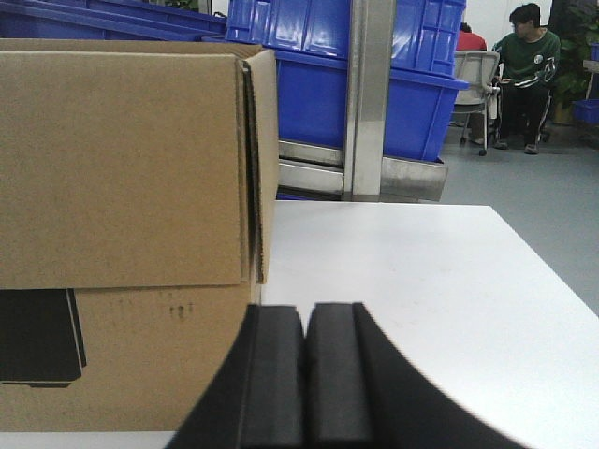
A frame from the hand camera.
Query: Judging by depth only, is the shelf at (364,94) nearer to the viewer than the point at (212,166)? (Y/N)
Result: N
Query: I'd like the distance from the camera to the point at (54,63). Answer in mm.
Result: About 238 millimeters
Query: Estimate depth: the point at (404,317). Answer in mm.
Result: About 476 millimeters
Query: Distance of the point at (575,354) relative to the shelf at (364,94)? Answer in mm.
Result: About 472 millimeters
